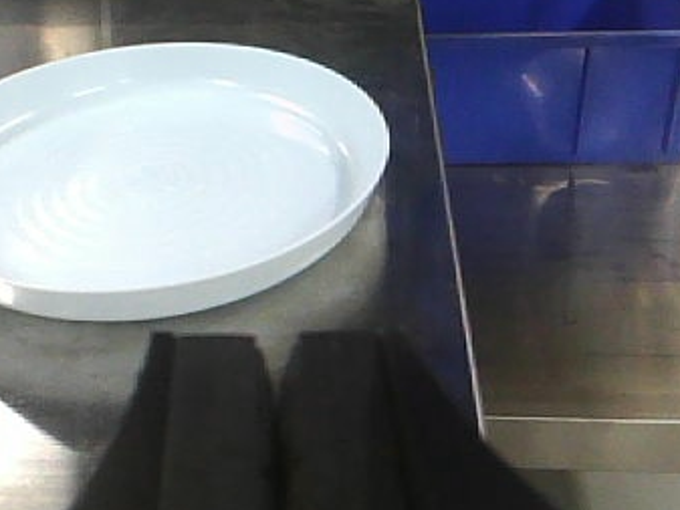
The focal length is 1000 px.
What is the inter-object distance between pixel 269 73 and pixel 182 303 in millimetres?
154

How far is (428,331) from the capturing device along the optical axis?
317 mm

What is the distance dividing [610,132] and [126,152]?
0.878m

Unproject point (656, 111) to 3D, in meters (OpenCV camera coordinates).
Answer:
(0.358, -0.164, 1.156)

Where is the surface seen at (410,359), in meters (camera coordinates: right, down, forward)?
(0.008, 0.011, 0.111)

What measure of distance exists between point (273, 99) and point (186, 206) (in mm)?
81

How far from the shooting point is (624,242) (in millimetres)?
1090

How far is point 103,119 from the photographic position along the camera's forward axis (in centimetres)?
42.3

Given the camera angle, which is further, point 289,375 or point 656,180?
point 656,180

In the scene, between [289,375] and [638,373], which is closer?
[289,375]

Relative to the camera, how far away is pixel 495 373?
0.926 metres

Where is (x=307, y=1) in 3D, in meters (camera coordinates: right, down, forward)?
(-0.017, -0.139, 0.534)

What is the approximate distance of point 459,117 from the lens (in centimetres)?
117.6

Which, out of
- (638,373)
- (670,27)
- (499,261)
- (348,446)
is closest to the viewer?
(348,446)

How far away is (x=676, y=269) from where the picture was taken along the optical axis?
104.6cm

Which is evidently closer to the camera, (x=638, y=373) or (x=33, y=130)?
(x=33, y=130)

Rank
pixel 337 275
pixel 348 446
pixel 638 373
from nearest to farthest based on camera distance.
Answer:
pixel 348 446
pixel 337 275
pixel 638 373

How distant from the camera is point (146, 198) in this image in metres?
0.376

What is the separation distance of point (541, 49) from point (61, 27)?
71.3 centimetres

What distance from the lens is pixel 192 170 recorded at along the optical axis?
1.280 feet

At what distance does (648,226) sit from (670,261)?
0.063 metres

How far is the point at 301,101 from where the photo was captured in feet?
1.381

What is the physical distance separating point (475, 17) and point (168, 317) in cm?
108.6
